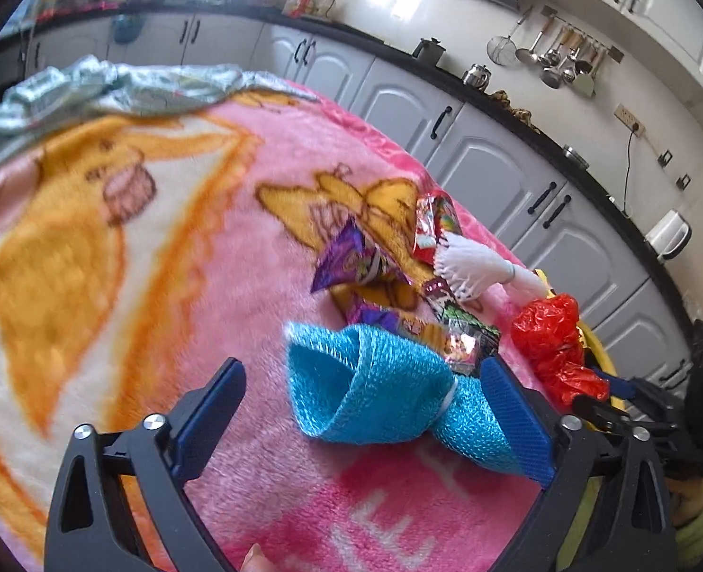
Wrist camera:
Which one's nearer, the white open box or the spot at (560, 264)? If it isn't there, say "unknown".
unknown
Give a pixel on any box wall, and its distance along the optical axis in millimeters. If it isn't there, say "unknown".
unknown
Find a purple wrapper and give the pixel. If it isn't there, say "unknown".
(350, 261)
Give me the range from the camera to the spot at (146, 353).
115 mm.
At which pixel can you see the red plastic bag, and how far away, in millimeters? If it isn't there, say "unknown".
(554, 346), 198 mm
